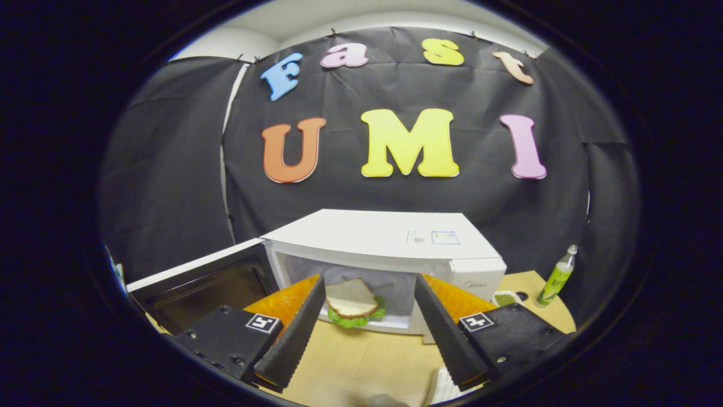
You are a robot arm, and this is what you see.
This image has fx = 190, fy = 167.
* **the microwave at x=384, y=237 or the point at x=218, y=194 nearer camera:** microwave at x=384, y=237
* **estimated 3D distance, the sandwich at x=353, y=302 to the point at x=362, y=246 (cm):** 19.0
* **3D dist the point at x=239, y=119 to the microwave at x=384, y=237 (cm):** 107.4
